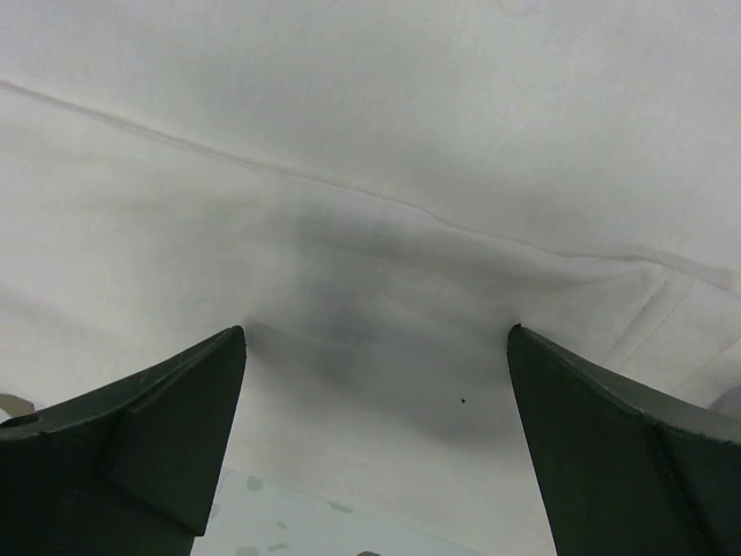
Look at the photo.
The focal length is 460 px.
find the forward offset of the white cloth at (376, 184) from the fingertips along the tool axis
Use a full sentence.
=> The forward offset of the white cloth at (376, 184) from the gripper's fingertips along the tool axis is 3 cm.
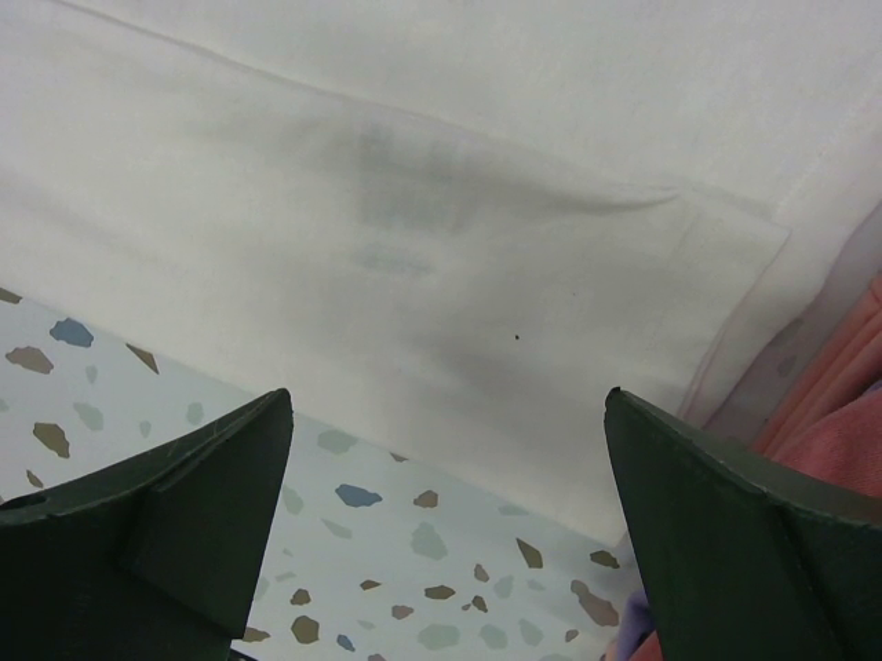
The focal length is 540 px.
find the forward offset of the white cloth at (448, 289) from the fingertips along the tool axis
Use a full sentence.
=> The forward offset of the white cloth at (448, 289) from the gripper's fingertips along the tool axis is 6 cm.
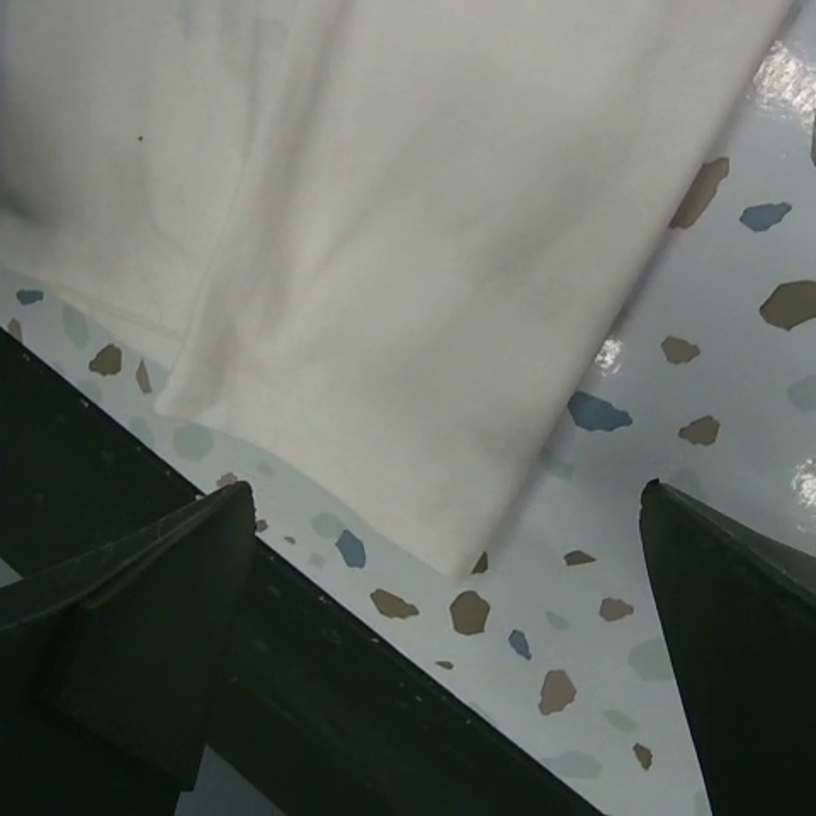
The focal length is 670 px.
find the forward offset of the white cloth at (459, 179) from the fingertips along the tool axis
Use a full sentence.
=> The forward offset of the white cloth at (459, 179) from the gripper's fingertips along the tool axis is 10 cm.
